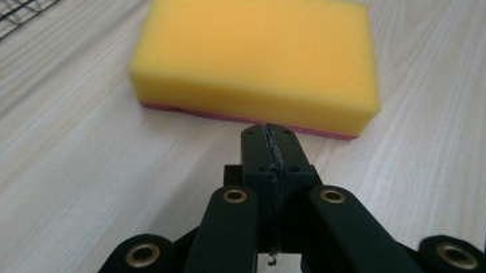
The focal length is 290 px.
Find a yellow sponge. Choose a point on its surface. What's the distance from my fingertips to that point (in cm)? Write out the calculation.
Where the fingertips would meet: pixel (264, 148), depth ~ 11.4 cm
Yellow sponge: pixel (255, 51), depth ~ 13.3 cm
Ahead = object depth - fingertip depth = 13.3 - 11.4 = 1.9 cm
Right of the fingertips ~ -0.3 cm
Down from the fingertips ~ -4.3 cm
Total distance = sqrt(ahead**2 + right**2 + down**2) = sqrt(1.9**2 + (-0.3)**2 + (-4.3)**2) = 4.7 cm
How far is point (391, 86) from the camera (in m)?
0.172
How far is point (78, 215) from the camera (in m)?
0.121
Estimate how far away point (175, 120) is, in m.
0.146
